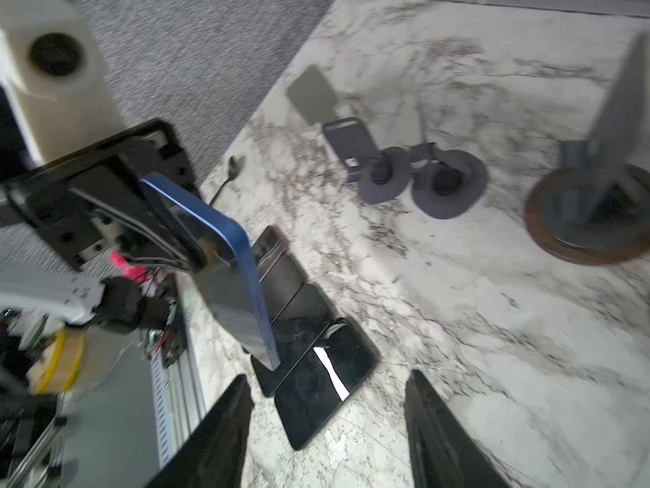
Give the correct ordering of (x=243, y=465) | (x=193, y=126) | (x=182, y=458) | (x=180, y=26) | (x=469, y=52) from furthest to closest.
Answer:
(x=193, y=126) → (x=180, y=26) → (x=469, y=52) → (x=243, y=465) → (x=182, y=458)

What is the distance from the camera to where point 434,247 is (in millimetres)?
316

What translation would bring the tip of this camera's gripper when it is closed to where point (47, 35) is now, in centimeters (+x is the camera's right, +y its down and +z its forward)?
(-11.2, -12.8, 1.2)

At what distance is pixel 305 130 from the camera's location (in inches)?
20.76

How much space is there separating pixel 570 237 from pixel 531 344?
0.093 meters

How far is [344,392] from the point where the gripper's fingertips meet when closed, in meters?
0.246

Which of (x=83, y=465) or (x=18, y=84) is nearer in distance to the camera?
(x=18, y=84)

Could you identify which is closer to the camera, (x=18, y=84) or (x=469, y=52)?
(x=18, y=84)

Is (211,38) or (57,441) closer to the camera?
(211,38)

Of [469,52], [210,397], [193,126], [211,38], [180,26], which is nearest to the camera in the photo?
[469,52]

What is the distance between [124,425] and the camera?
0.557 meters

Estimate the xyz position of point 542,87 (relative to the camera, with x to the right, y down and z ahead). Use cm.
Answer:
(24.1, -16.3, 30.1)

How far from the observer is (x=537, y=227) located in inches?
10.17

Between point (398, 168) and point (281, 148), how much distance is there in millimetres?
276

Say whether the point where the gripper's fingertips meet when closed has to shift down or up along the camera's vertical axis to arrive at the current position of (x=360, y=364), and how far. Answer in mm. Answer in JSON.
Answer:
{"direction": "down", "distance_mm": 80}

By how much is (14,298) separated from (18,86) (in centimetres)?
42.7

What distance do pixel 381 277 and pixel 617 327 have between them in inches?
7.91

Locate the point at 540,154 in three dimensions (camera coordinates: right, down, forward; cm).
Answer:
(22.2, -8.7, 28.3)

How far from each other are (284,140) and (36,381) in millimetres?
911

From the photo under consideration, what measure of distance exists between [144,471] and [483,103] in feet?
2.446

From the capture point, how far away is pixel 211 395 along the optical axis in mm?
446

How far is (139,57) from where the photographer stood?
565mm

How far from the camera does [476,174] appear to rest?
313 mm

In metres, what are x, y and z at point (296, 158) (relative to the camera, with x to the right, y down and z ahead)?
(-0.055, -0.154, 0.515)

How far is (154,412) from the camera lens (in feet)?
1.687

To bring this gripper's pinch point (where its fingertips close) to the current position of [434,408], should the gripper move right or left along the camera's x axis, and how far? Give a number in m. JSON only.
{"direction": "right", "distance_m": 0.033}

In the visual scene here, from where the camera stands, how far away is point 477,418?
249mm
